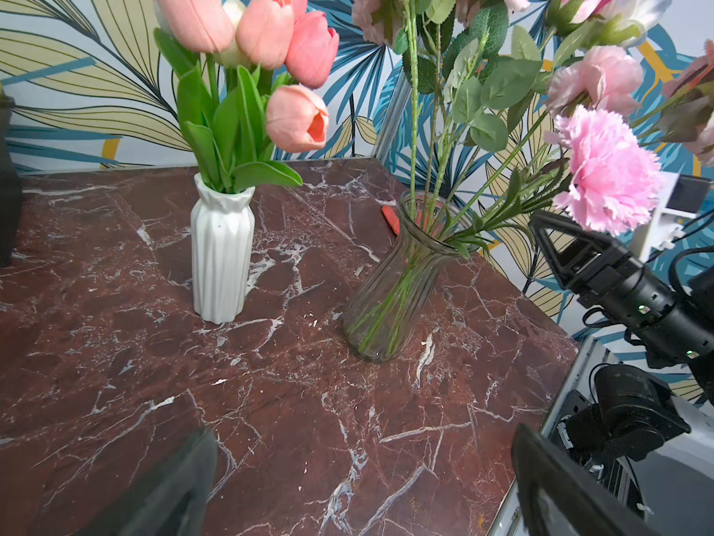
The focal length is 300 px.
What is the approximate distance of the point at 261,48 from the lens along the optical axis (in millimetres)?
199

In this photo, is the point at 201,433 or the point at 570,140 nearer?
the point at 201,433

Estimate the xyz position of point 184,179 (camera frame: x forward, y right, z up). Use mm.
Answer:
(561, -320, 154)

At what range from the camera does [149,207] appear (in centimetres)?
48.5

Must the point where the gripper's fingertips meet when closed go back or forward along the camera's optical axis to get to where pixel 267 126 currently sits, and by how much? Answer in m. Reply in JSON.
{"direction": "forward", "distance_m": 0.091}

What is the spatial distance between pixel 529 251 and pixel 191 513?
2.643ft

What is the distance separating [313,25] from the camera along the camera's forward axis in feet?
0.681

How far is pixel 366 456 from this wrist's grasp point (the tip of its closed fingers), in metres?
0.294

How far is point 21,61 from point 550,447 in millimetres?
662

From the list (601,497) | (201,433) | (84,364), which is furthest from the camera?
(84,364)

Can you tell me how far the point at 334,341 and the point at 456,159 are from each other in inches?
23.98

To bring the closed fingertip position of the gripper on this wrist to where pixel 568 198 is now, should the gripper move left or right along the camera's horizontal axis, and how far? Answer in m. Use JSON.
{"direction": "right", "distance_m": 0.114}

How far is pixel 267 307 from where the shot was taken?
17.11 inches

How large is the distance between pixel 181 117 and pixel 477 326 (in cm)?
54.0

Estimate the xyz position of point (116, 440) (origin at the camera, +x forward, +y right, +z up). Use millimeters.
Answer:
(282, -223, -150)

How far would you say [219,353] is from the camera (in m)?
0.368

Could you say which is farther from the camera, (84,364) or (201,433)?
(84,364)

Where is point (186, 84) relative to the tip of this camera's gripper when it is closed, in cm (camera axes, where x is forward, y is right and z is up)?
(10.4, -11.4, 16.4)

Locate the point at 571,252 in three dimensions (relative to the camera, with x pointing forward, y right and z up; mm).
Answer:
(336, 244, 17)

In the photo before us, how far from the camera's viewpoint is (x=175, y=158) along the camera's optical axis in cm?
60.3

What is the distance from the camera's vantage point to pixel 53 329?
32.5 centimetres

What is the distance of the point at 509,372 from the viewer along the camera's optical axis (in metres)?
0.514

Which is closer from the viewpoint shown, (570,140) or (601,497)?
(601,497)

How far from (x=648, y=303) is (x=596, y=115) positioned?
0.813 feet

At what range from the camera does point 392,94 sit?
2.848 ft

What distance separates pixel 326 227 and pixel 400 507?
0.442 m

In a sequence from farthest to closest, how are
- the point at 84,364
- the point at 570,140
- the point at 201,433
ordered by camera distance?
the point at 84,364, the point at 570,140, the point at 201,433
